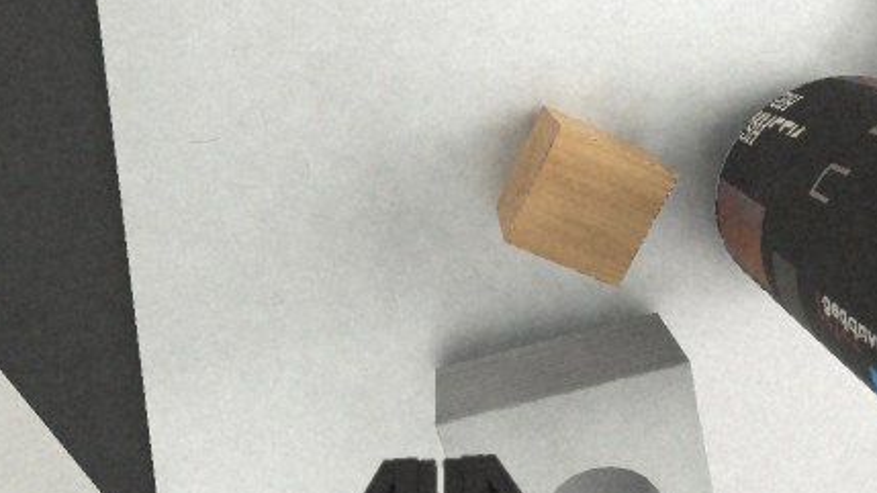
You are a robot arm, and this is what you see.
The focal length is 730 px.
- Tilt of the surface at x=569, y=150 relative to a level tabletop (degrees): 0
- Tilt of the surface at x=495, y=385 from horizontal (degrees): 90
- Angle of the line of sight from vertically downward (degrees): 19
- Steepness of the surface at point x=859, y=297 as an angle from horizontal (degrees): 90
